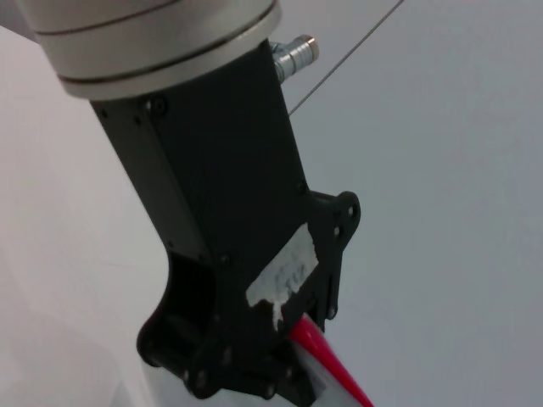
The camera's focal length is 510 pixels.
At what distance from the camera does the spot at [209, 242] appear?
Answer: 8.9 centimeters
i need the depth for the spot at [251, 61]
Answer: 8.5 centimeters
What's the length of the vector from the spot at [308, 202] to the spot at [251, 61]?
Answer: 3.3 centimeters
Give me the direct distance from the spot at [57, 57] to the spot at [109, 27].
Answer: 1.1 centimeters
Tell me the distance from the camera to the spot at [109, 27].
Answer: 6.7 centimeters
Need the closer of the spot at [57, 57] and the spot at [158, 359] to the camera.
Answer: The spot at [57, 57]
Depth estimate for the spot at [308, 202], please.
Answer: 10.6 centimeters
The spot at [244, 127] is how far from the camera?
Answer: 8.8 centimeters
